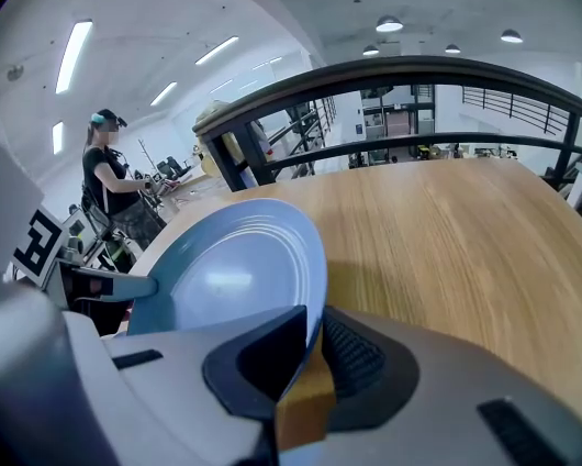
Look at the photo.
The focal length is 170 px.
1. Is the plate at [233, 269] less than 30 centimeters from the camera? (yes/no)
yes
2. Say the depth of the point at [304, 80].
33.4 centimeters
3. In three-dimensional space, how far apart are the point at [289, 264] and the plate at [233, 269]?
7.5 centimeters
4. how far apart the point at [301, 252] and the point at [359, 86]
45.6 centimeters
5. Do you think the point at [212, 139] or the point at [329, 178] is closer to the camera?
the point at [329, 178]
